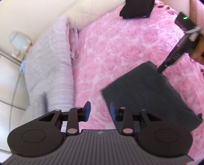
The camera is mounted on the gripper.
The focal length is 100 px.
depth of the pale lilac striped pillow located at (50, 66)
Use cm. Leave out the unit.
53.1
What is the direct line distance between the cream quilted headboard located at (50, 14) and the pink rose-textured bedspread located at (114, 48) in cm? Leave out the unit.
97.7
Please estimate how far point (92, 58) lies from the pale lilac striped pillow located at (50, 66). Use cm. Leave out the unit.
27.7
Does the cream quilted headboard located at (50, 14) appear closer to the camera than the pink rose-textured bedspread located at (114, 48) in this picture?
no
Distance from camera: which is greater, point (172, 69) or point (53, 54)?
point (53, 54)
Camera-to-point (92, 58) range in cm? Leave out the unit.
60.9
Check whether point (28, 75) lies at a greater depth than point (155, 60).
yes
